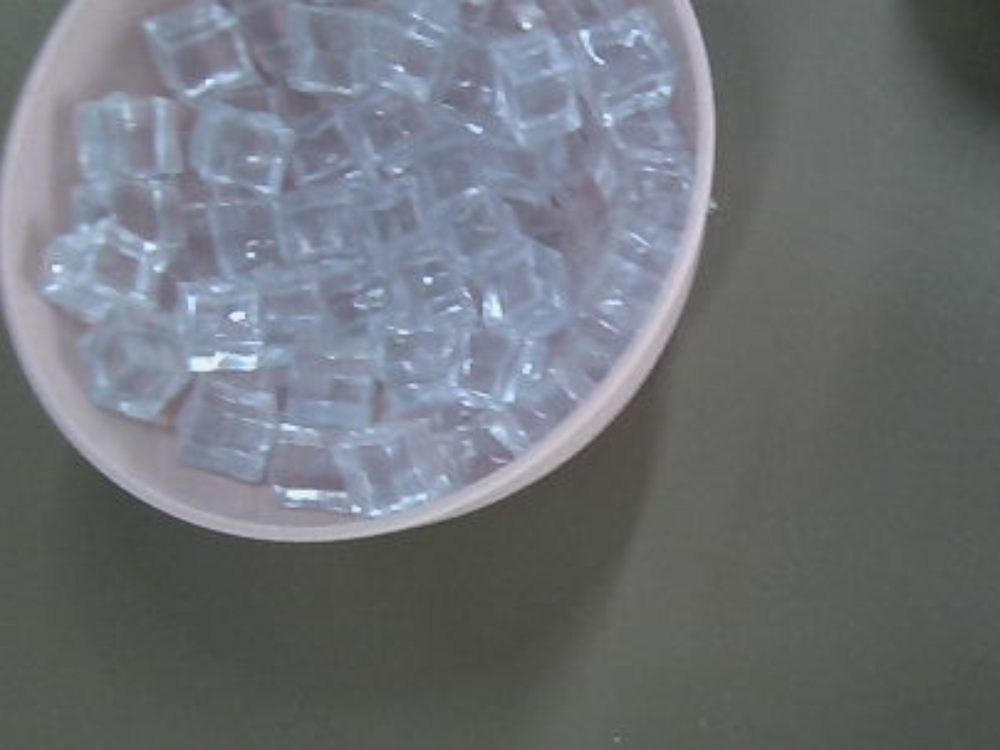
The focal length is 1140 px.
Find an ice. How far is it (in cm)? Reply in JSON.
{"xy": [194, 40], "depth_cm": 34.1}
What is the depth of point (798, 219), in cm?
37.1
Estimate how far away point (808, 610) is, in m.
0.350
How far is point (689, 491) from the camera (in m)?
0.362
